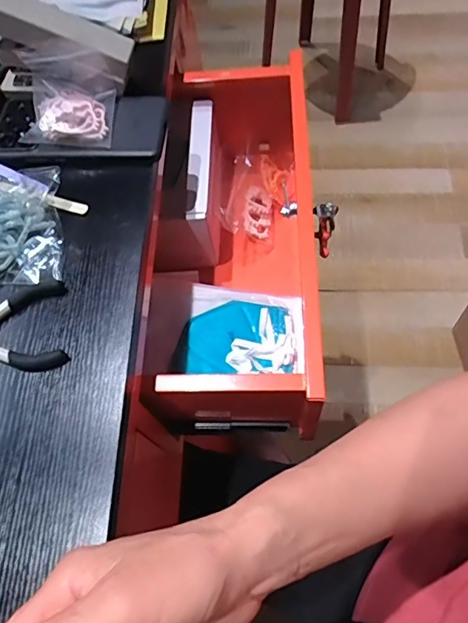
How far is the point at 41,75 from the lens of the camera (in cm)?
45.5

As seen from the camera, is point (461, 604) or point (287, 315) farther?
point (287, 315)

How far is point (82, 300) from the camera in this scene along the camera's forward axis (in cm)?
37.6

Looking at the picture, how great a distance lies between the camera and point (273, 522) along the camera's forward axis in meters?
0.246

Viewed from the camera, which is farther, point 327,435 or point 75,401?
point 327,435

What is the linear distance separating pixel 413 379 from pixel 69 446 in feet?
3.013

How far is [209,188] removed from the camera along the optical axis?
21.00 inches

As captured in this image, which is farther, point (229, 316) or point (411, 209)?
point (411, 209)

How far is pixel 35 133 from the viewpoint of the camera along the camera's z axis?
0.427 m

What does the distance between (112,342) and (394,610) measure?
303 mm

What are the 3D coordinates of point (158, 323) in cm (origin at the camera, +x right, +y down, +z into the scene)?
(-7.3, 1.2, 47.5)

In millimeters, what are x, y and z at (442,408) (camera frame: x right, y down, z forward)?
(133, 62, 311)

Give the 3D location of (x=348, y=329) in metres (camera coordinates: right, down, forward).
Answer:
(0.265, 0.042, 1.134)

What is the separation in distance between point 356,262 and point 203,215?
77.4cm

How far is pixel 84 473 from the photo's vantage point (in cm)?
31.8

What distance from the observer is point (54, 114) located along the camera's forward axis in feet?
1.393

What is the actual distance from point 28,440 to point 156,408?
108 millimetres

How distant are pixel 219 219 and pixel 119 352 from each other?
9.56 inches

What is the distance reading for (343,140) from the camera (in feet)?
4.391

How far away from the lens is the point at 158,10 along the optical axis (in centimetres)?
52.5

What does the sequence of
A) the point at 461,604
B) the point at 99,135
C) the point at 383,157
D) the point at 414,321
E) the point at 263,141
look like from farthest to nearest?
the point at 383,157 → the point at 414,321 → the point at 263,141 → the point at 99,135 → the point at 461,604

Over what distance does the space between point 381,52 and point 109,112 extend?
4.202 ft

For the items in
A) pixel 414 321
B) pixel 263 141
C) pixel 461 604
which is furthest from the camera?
pixel 414 321
